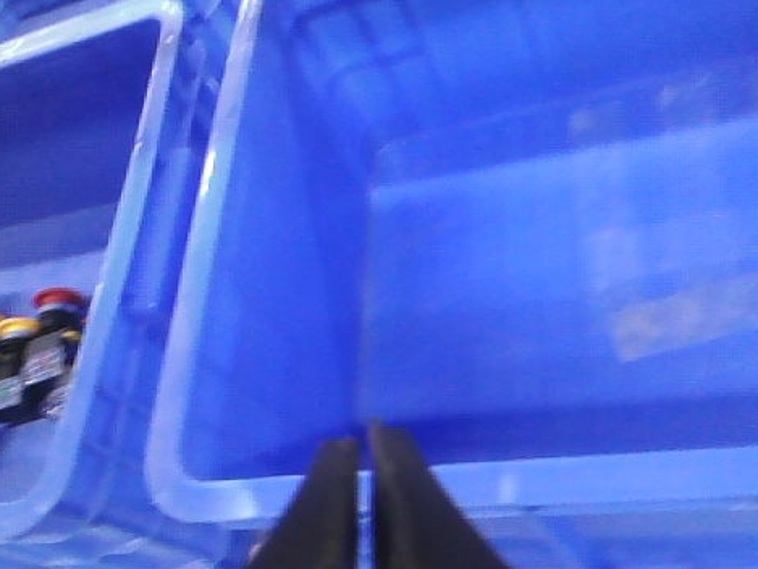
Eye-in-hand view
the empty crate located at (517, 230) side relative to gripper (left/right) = right
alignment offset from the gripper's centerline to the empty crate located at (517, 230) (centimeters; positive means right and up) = [10.1, -7.2]
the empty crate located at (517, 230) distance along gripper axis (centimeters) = 36.1
